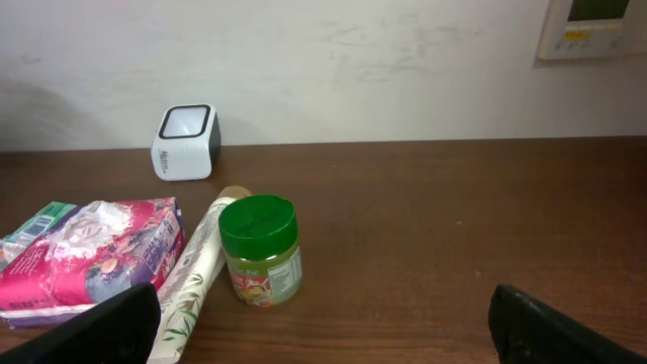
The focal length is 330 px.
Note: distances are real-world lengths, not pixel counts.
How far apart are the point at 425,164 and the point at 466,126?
0.140 m

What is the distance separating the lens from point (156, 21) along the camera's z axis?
1.775 feet

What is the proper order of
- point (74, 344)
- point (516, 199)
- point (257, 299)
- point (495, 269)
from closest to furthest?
point (74, 344) → point (257, 299) → point (495, 269) → point (516, 199)

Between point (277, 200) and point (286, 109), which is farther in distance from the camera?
point (286, 109)

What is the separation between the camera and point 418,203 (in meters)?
0.438

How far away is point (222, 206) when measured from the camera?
360mm

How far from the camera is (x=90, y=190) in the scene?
511 mm

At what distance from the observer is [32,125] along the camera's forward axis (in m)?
0.640

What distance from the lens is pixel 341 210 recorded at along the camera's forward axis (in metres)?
0.432

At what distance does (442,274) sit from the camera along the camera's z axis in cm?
32.6

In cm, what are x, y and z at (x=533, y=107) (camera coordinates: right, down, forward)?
(38.2, -13.1, 58.4)

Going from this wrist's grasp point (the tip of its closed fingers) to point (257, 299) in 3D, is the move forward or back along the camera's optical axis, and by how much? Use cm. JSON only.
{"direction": "forward", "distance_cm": 19.8}

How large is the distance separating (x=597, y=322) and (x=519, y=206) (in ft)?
0.567

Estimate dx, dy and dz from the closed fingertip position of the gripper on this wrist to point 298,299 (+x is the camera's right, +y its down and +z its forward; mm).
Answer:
(-20, 77, 212)

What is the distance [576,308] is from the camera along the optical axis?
0.284 metres

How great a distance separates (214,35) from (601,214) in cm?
61.4

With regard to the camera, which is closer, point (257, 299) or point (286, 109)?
point (257, 299)

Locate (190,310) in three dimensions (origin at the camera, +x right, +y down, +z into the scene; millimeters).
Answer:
(-102, 102, 257)

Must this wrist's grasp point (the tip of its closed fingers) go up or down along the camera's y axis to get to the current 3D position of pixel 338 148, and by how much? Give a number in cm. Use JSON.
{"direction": "up", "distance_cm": 9.5}

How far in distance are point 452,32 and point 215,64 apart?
15.79 inches

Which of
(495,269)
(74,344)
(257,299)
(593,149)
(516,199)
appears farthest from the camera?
(593,149)

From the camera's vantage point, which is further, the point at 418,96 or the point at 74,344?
the point at 418,96

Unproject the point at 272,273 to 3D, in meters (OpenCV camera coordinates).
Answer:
(-0.040, 0.078, 0.276)

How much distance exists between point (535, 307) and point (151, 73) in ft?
2.150

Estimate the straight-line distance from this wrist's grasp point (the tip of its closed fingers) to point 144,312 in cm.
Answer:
4.8

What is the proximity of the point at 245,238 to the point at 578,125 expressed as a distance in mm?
647

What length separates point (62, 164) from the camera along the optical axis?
1.983 feet
